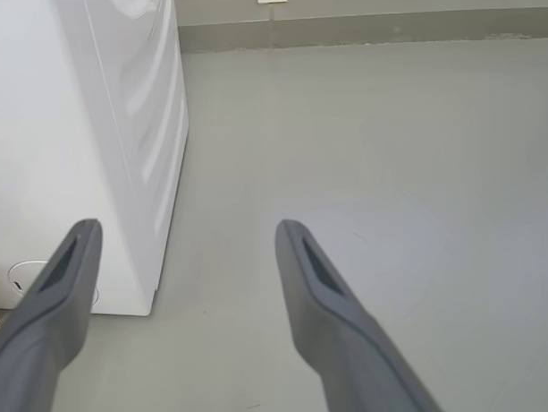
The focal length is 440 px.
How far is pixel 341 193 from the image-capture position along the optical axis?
70.4 cm

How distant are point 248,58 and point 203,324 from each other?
2.256 ft

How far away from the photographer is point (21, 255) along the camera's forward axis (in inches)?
17.04

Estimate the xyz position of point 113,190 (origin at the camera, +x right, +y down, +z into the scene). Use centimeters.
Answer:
(-14.0, -1.3, 38.0)

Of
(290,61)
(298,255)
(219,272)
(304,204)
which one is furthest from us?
(290,61)

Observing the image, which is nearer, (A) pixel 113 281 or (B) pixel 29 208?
(B) pixel 29 208

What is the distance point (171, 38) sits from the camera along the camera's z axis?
0.616m

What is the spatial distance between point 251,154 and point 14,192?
1.487 feet

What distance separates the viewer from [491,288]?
591 millimetres

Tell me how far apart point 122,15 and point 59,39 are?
122 millimetres

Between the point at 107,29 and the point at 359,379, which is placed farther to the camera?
the point at 107,29

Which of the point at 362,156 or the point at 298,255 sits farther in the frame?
the point at 362,156

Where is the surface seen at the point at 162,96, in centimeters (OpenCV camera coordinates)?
(-14.1, -14.1, 55.6)

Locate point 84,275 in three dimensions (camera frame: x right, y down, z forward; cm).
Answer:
(-3.6, 1.4, 8.2)

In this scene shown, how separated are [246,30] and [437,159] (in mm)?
524

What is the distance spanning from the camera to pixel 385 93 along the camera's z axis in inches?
35.54

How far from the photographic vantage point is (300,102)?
0.884 meters

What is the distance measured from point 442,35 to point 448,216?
1.840 feet

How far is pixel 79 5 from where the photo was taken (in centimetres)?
28.4

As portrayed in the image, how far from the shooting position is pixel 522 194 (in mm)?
705

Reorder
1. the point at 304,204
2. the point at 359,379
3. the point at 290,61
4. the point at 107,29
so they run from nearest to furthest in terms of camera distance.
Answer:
the point at 359,379 < the point at 107,29 < the point at 304,204 < the point at 290,61

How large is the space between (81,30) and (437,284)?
49.1cm

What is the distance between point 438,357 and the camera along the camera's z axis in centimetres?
52.6
